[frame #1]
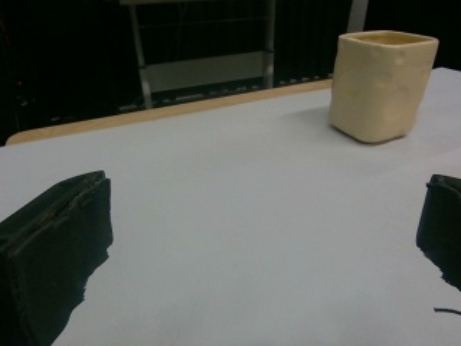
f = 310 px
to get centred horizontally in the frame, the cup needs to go left.
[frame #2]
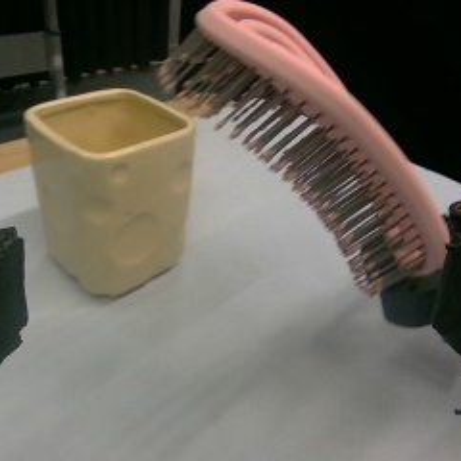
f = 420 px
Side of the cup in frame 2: left.
